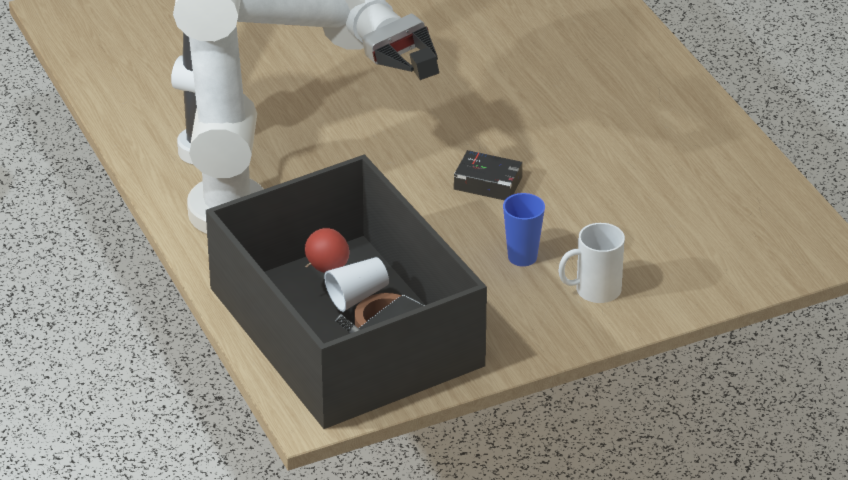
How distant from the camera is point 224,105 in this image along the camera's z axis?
4666mm

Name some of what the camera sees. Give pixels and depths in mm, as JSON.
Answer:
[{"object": "cube", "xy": [424, 63], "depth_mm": 4621}, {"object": "cup", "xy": [523, 227], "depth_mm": 4685}]

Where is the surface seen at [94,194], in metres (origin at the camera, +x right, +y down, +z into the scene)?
(-0.700, -0.097, 5.935)

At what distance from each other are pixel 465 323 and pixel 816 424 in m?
1.166

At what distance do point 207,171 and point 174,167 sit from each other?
24.3 centimetres

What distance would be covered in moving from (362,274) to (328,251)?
0.068 metres

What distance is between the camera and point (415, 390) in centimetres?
449.8

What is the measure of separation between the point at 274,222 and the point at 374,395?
39.8cm

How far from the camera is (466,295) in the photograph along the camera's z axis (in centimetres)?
443.2

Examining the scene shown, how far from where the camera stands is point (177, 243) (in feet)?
15.740

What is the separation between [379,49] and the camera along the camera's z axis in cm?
467.9

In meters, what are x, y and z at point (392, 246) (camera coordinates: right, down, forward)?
(-0.053, 0.011, 4.711)

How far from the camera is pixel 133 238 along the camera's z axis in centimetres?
582.0

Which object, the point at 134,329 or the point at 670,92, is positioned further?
the point at 134,329

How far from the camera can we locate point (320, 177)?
4677 millimetres

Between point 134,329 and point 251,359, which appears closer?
point 251,359

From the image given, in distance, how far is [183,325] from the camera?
560.7 centimetres
